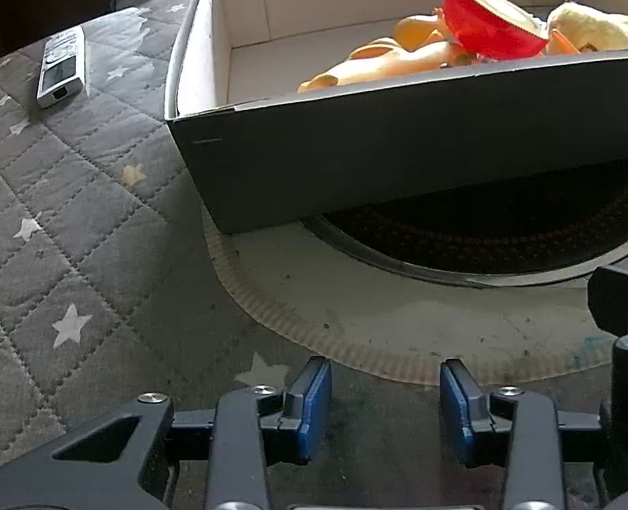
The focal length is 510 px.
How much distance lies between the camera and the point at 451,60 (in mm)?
214

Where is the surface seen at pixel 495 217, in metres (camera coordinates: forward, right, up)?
(0.223, 0.083, 0.017)

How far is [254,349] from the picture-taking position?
200 mm

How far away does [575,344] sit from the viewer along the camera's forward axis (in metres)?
0.172

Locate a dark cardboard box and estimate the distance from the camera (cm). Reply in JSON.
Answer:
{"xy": [452, 135], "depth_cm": 20.5}

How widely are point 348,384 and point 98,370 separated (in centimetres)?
11.1

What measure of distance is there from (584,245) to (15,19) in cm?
252.7

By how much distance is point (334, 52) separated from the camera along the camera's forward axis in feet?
1.078

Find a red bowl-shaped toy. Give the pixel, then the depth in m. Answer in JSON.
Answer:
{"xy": [486, 22], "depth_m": 0.200}

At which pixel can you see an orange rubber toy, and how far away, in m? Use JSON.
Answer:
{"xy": [377, 60], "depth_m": 0.219}

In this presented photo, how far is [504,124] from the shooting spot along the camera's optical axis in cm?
20.2

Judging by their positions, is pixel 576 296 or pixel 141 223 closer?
pixel 576 296

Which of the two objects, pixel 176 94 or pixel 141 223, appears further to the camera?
pixel 141 223

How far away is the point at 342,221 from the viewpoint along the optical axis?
0.238 meters

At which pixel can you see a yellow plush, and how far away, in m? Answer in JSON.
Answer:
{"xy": [603, 29], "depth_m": 0.212}

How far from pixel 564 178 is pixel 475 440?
0.587 ft

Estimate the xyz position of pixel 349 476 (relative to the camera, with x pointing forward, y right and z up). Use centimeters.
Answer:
(16.0, 1.0, -7.5)

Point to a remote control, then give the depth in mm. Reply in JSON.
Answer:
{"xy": [62, 67], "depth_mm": 408}

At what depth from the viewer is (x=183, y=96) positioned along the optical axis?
8.37 inches

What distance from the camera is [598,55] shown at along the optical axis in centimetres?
18.0

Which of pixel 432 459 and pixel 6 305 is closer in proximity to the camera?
pixel 432 459

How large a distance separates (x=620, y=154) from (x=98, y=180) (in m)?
0.302
